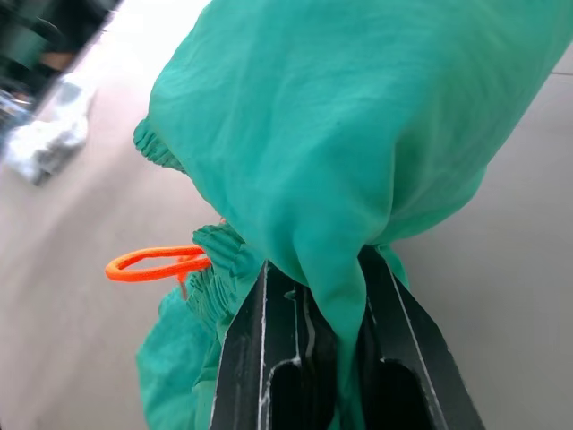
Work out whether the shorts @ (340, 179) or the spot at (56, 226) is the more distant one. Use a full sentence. As for the shorts @ (340, 179) and the spot at (56, 226), the farther away is the spot at (56, 226).
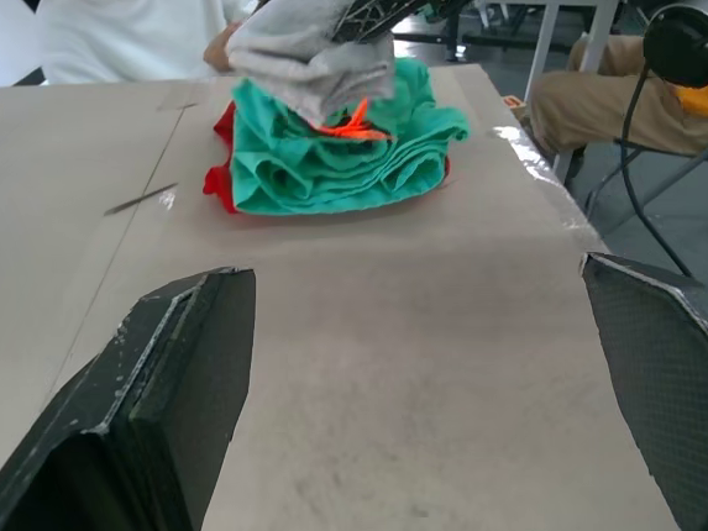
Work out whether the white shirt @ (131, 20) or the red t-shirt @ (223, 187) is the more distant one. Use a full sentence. As for the white shirt @ (131, 20) and the red t-shirt @ (223, 187), the farther away is the white shirt.
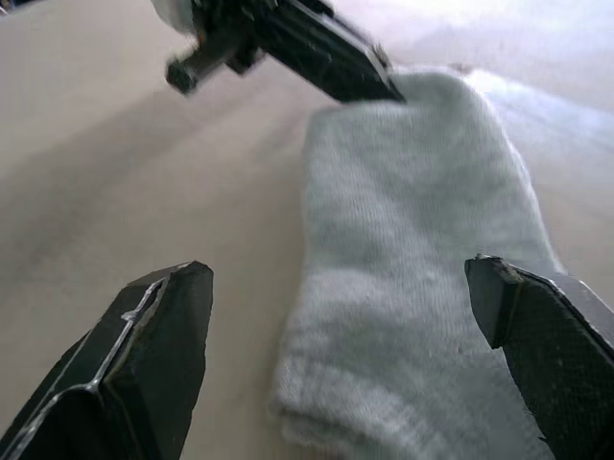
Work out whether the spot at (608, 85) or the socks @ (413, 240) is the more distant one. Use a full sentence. As for the spot at (608, 85) and the socks @ (413, 240), the farther away is the spot at (608, 85).
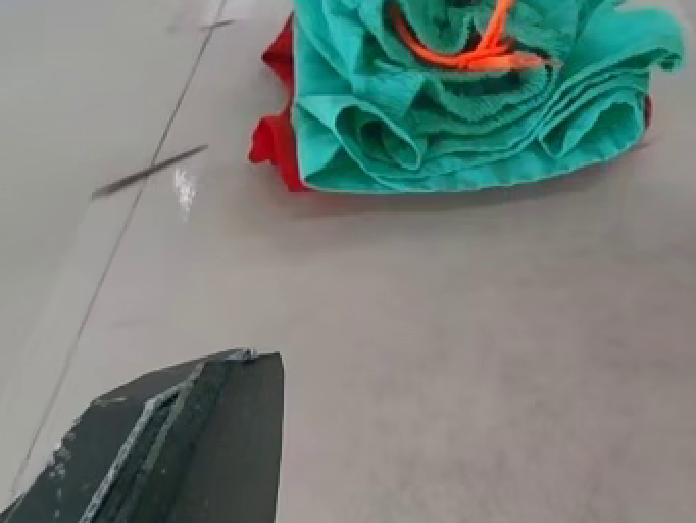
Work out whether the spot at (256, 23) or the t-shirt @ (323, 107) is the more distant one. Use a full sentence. As for the spot at (256, 23) and the t-shirt @ (323, 107), the farther away is the spot at (256, 23).
